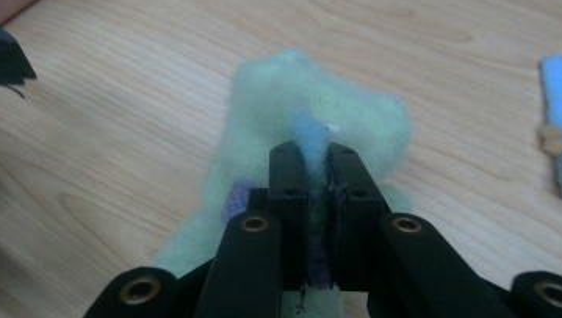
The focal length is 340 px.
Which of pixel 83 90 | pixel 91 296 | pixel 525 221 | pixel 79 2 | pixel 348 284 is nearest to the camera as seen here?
pixel 348 284

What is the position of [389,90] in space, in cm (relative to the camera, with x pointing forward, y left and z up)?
(21.3, -6.7, 4.3)

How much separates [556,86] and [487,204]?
0.096 m

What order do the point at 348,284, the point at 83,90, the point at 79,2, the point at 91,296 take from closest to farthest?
the point at 348,284
the point at 91,296
the point at 83,90
the point at 79,2

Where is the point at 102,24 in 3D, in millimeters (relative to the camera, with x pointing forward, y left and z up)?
(224, 120, 90)

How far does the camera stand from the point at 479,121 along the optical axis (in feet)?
0.676

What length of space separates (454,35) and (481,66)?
3.0 cm

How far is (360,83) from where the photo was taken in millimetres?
214

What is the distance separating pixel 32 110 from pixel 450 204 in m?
0.242

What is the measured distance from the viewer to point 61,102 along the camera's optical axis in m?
0.198

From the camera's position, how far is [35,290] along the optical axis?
15.7cm

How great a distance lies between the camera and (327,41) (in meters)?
0.227

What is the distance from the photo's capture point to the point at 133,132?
193mm

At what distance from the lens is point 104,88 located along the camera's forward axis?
8.02 inches

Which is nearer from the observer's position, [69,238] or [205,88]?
[69,238]

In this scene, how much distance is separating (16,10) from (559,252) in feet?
1.156

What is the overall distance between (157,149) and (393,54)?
16.2 cm

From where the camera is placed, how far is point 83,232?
0.553 ft

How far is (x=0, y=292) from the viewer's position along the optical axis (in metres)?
0.156

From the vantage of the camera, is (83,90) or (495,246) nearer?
(495,246)

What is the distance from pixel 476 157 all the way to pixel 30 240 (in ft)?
0.792

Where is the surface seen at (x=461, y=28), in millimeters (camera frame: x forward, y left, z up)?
(238, -126, 91)

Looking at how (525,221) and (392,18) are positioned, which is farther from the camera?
(392,18)
